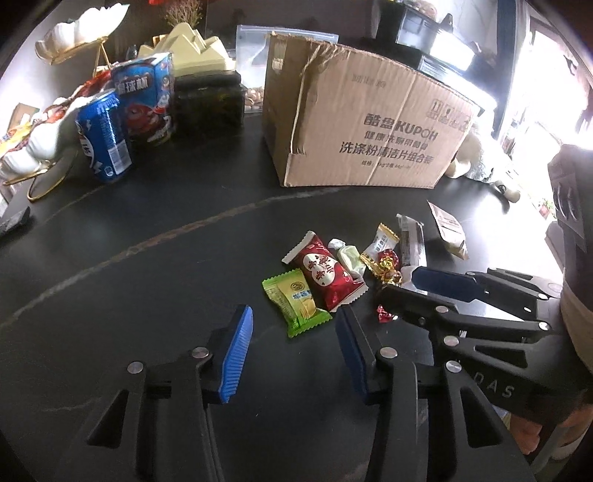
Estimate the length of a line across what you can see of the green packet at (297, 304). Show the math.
Actual span ≈ 4.5 cm
Edge pixels: (281, 273), (311, 329)
Span in pixels = sqrt((311 - 281)^2 + (329 - 273)^2) = 64 px
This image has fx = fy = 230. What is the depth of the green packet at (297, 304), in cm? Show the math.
Distance from the camera = focal length * actual span / span in pixels = 230 * 4.5 / 64 = 16.2 cm
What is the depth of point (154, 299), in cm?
14.5
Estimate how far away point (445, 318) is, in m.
0.087
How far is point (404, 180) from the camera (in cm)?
25.8
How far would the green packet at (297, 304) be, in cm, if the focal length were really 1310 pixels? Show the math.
Distance from the camera = focal length * actual span / span in pixels = 1310 * 4.5 / 64 = 92.1 cm
